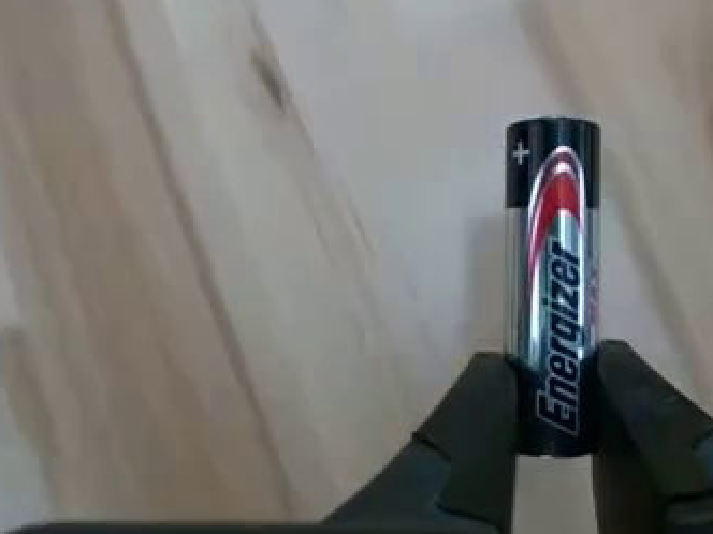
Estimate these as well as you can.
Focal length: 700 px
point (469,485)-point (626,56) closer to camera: point (469,485)
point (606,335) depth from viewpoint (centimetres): 13
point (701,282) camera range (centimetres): 13
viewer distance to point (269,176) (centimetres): 14
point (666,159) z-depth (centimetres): 13
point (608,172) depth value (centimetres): 13
